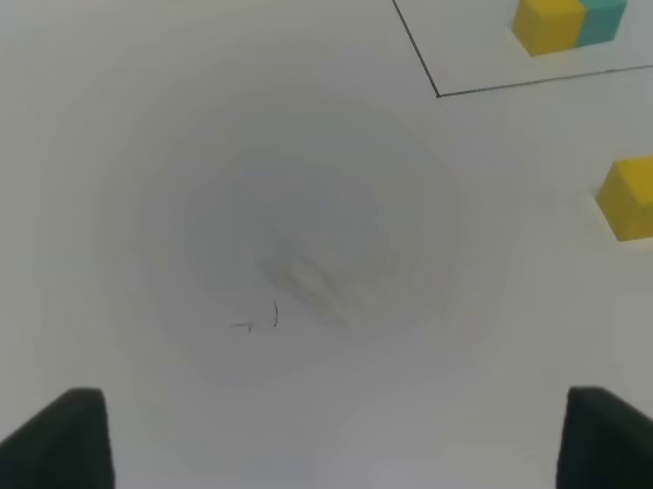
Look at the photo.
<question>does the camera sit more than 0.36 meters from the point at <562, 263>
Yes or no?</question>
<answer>Yes</answer>
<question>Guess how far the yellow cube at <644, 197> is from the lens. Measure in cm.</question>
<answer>45.4 centimeters</answer>
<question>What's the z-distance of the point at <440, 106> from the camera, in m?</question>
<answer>0.563 meters</answer>
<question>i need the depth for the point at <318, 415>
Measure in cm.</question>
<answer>40.0 centimeters</answer>
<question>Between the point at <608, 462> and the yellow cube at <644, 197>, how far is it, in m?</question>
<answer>0.389 meters</answer>
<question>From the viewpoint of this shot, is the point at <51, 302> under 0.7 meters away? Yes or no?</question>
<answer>Yes</answer>
